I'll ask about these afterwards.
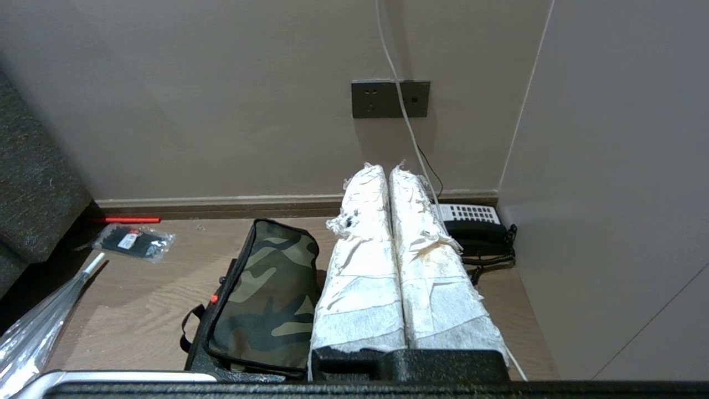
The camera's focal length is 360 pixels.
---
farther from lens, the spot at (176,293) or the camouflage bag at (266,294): The spot at (176,293).
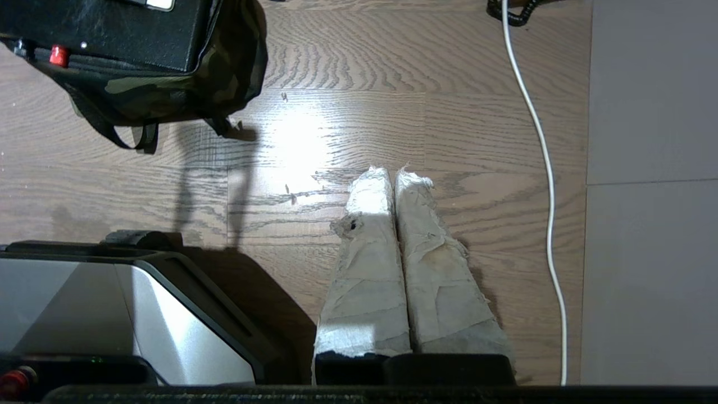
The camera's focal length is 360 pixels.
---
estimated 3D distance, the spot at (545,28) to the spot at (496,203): 30 centimetres.
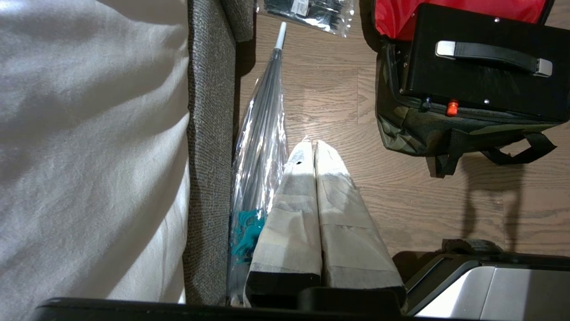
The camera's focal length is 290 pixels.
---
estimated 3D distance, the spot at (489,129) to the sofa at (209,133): 49 centimetres.
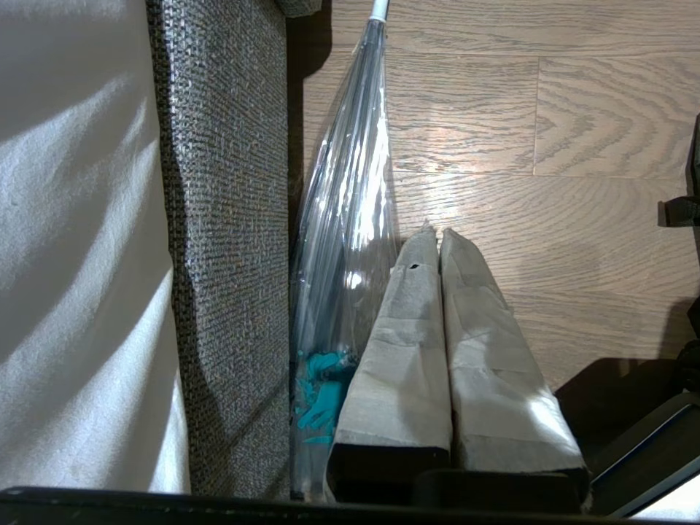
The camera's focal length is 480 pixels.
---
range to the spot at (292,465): 50 centimetres.
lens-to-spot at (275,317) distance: 41 centimetres.
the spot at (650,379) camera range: 53 centimetres.
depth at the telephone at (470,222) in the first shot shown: 92 centimetres.
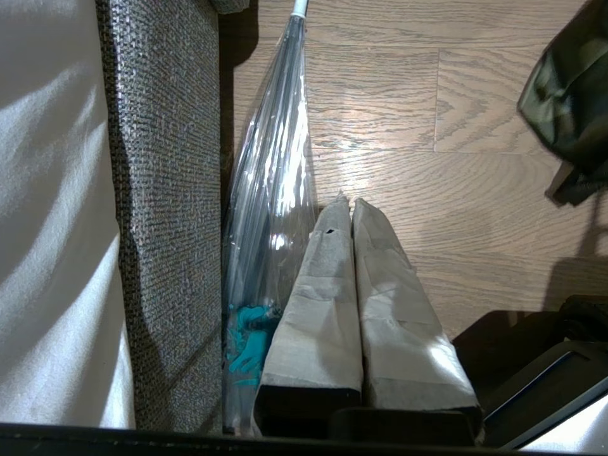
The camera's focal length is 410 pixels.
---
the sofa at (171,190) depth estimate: 30 centimetres.
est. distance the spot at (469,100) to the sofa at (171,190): 41 centimetres.
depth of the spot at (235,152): 54 centimetres.
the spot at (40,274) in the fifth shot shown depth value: 17 centimetres.
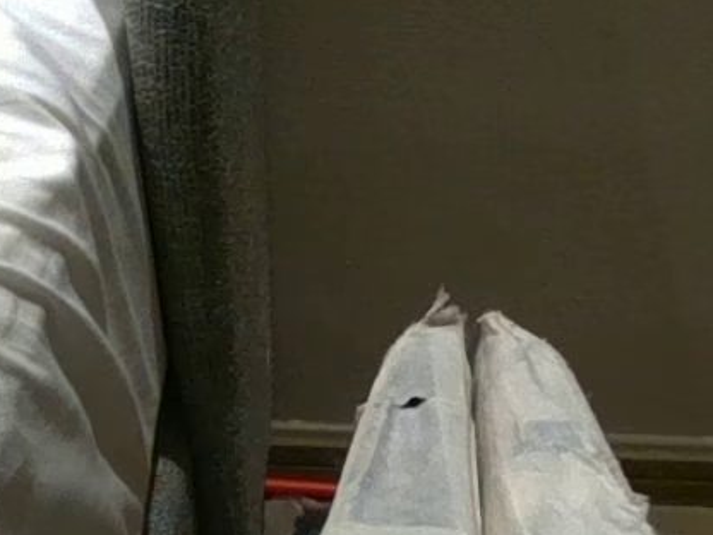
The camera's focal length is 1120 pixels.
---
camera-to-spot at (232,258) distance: 61 centimetres.
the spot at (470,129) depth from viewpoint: 84 centimetres.
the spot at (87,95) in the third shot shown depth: 16 centimetres.
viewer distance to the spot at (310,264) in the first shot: 75 centimetres.
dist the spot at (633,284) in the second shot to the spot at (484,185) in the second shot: 24 centimetres.
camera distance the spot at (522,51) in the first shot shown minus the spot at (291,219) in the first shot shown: -30 centimetres.
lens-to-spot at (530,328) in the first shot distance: 78 centimetres.
